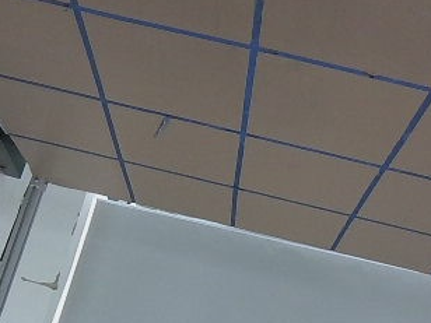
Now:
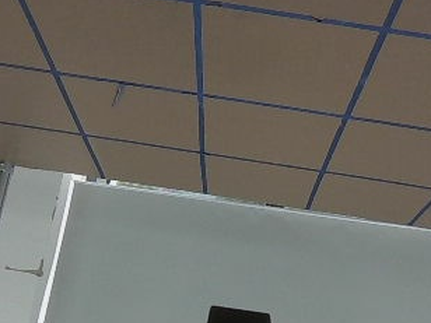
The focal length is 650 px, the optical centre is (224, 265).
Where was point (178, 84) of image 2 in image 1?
[222, 122]
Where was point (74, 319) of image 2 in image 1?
out of view
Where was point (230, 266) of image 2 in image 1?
[244, 296]
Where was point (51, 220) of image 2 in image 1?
[71, 235]
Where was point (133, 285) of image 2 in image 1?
[146, 307]
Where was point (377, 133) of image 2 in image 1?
[412, 185]
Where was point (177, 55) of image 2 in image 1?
[226, 95]
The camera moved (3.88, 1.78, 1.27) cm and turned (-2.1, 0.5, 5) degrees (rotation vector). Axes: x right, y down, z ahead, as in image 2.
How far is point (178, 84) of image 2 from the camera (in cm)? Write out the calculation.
Same point in image 1: (222, 122)
Lens distortion: small
Without the rotation = (222, 122) rotated by (2.1, -0.5, -5) degrees = (203, 98)
Shift in x = 203 − 178 = 25 px
Pixels from centre = 203 − 224 = -21 px
Depth = (focal length × move right − pixels from centre × move ahead) ÷ shift = (650 × 3.88 − (-21) × 1.27) ÷ 25 = (2522 − (-26.67)) ÷ 25 = 2548.67 ÷ 25 = 101.9 cm
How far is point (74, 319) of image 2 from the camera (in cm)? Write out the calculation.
Same point in image 1: out of view, so can't triangulate
Depth by eye ≈ 259.6 cm
